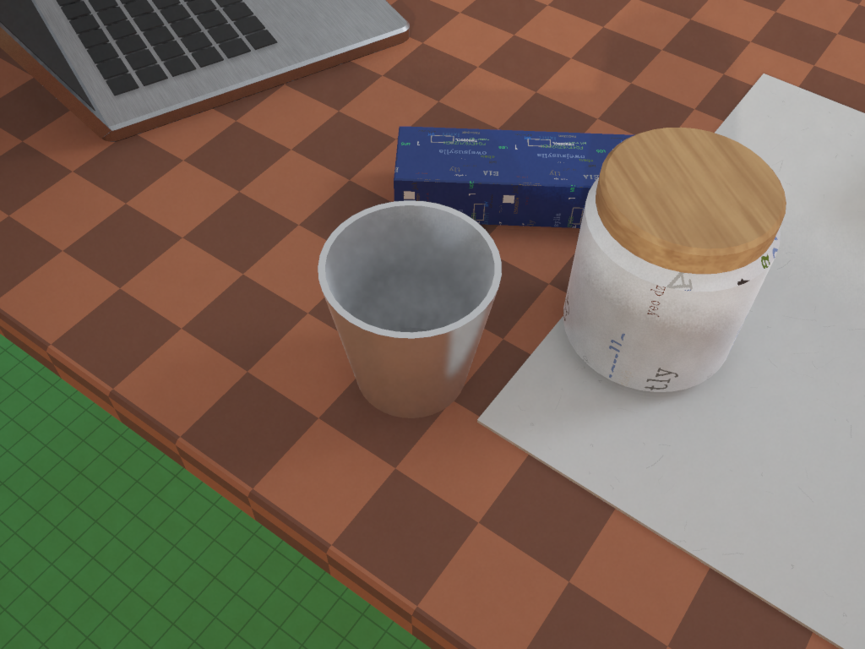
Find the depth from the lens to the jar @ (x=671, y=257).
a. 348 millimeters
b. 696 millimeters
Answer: a
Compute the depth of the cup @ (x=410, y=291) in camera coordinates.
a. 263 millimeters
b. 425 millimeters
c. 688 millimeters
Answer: b
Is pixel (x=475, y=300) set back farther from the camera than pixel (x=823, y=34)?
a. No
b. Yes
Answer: a
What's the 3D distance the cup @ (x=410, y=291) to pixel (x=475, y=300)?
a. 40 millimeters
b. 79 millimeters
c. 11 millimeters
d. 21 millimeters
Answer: a
